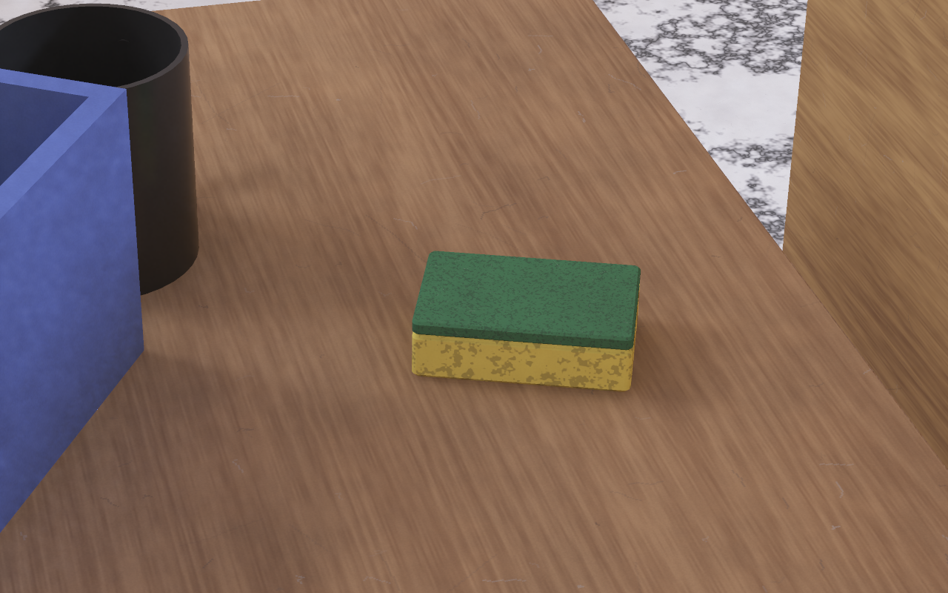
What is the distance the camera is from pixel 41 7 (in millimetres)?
2704

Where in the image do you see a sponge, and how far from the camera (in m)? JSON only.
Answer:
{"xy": [526, 321], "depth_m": 0.938}

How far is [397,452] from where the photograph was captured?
906 millimetres

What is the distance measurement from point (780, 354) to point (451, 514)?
0.17 metres

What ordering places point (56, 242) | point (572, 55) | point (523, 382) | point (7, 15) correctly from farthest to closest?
point (7, 15)
point (572, 55)
point (523, 382)
point (56, 242)

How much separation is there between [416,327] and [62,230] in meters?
0.15

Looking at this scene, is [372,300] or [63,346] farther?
[372,300]

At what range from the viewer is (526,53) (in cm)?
120.6

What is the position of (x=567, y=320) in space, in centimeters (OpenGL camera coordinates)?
(3.8, -1.0, -93.9)

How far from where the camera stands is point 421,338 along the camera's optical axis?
37.00 inches

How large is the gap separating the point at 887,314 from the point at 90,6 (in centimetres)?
51.4

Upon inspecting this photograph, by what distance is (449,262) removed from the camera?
976mm

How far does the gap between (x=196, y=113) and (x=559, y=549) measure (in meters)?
0.38

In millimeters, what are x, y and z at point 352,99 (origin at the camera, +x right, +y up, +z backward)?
(-60, 97, -1159)

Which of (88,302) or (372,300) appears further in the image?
(372,300)

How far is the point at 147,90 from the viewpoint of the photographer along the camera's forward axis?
95.5 centimetres

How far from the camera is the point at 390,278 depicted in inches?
39.98

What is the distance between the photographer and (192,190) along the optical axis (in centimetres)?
100.8
